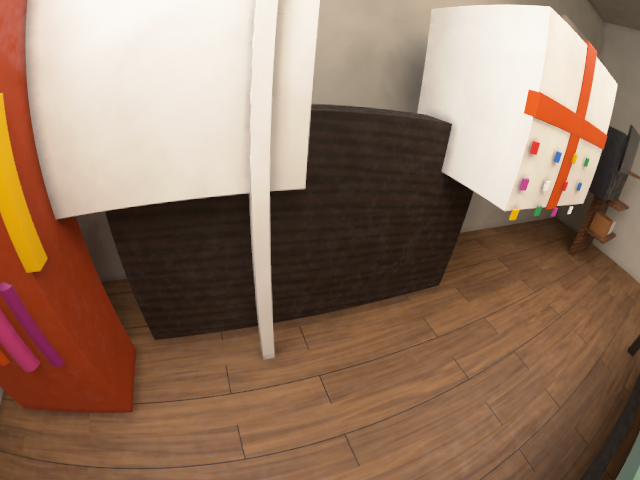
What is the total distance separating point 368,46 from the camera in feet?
3.96

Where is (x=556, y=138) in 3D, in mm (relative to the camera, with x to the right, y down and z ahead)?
(898, -385, 785)

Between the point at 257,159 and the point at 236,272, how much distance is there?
0.55 metres

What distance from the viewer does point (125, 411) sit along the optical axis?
2.631 ft

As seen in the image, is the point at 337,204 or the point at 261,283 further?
the point at 337,204

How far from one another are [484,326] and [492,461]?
772 millimetres

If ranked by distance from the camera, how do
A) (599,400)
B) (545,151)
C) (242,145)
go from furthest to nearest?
(599,400) → (545,151) → (242,145)

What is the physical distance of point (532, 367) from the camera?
1.11 meters

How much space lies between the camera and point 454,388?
3.453 ft

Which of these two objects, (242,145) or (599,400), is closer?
(242,145)

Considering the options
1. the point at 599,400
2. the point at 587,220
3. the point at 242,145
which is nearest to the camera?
the point at 242,145

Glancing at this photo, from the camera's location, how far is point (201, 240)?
3.160 ft

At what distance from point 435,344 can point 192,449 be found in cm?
115.8

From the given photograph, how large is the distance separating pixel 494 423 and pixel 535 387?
0.35 m

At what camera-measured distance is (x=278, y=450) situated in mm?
813

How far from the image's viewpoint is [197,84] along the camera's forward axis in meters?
0.55

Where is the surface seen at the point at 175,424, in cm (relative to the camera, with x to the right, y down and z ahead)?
(-53.9, 68.9, 82.6)

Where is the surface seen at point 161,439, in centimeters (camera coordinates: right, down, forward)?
(-57.8, 72.7, 76.0)

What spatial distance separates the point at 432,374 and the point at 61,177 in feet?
4.98

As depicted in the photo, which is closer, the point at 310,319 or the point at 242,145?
the point at 242,145

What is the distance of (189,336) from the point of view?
1189 mm

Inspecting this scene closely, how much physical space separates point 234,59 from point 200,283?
0.82 meters

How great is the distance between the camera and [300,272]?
1.20m
